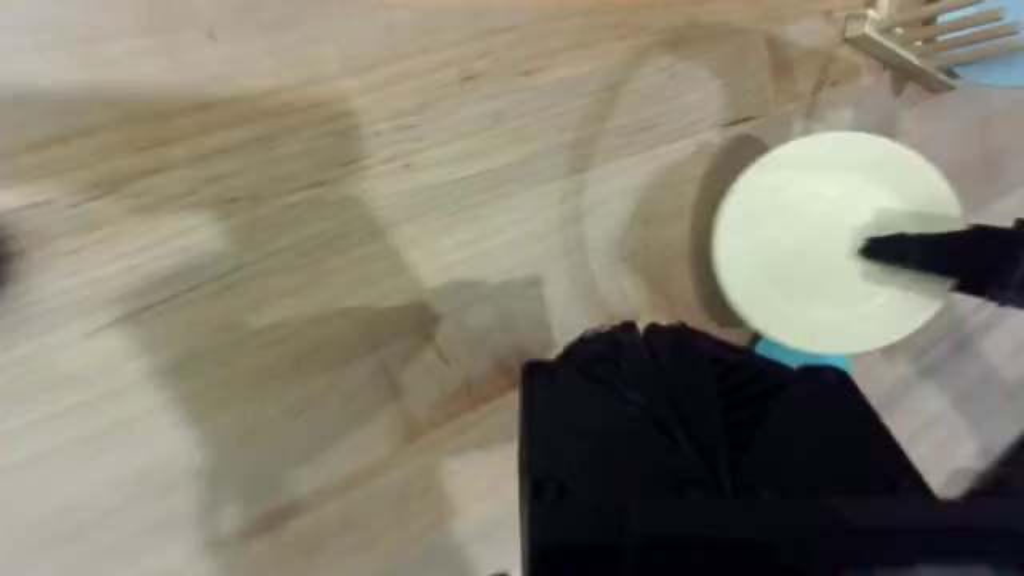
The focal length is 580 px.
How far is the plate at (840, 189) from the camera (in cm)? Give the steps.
Actual size: about 11.9 cm
Edges: (837, 133), (837, 352)
Size in pixels = 352 - 133 = 219 px
Distance = focal length * actual size / size in pixels = 580 * 11.9 / 219 = 31.5 cm
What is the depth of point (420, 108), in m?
0.248
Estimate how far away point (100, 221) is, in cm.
19.8
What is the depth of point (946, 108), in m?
0.457
